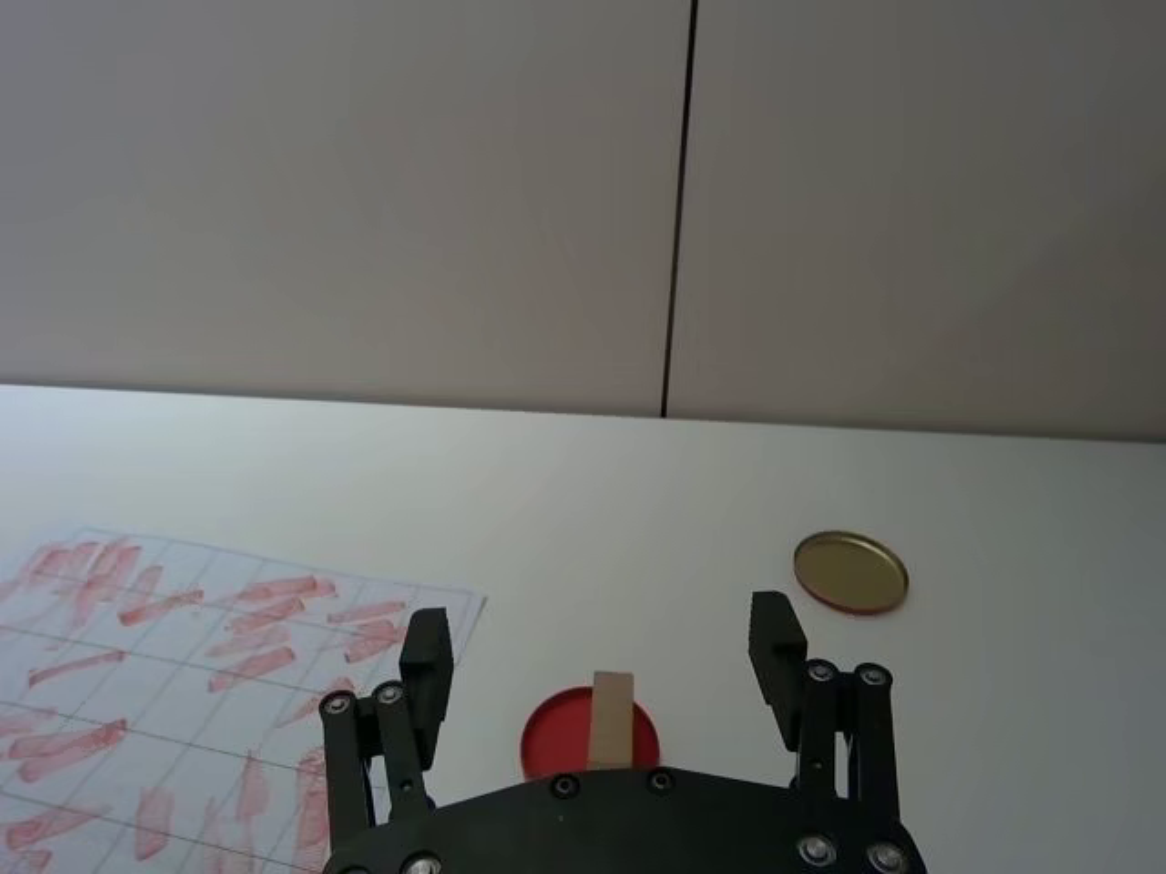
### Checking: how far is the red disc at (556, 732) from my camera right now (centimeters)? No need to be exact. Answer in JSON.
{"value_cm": 34}

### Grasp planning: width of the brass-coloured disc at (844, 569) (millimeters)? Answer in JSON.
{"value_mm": 66}

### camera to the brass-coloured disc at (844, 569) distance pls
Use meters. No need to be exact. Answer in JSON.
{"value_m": 0.43}

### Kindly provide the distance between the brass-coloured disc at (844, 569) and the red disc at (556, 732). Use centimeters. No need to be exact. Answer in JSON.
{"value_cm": 20}

